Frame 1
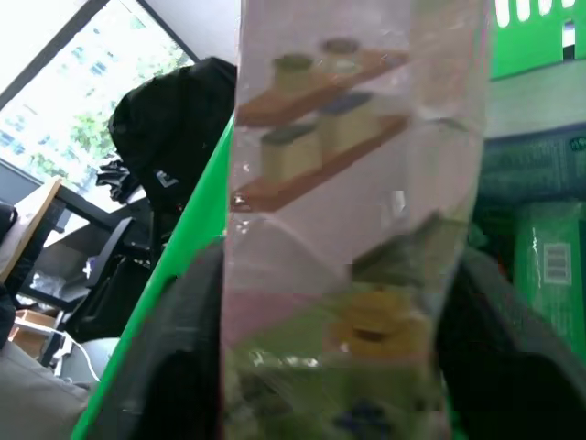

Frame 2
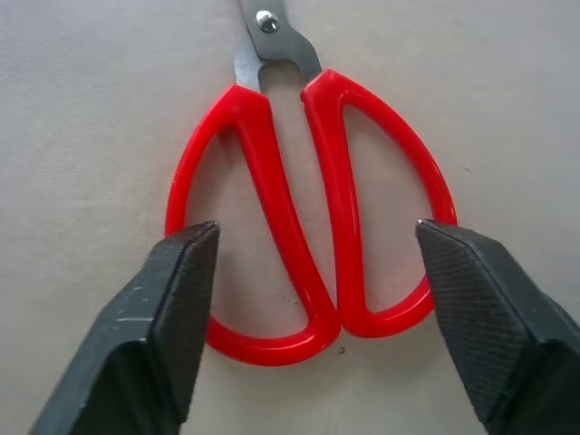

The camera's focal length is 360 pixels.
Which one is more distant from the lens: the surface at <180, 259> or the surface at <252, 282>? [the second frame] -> The surface at <252, 282>.
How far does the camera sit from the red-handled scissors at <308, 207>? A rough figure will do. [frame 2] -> 110 mm.
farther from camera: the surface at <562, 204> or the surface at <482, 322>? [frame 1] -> The surface at <562, 204>.
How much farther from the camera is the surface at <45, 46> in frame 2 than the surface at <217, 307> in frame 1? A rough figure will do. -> 34 mm.
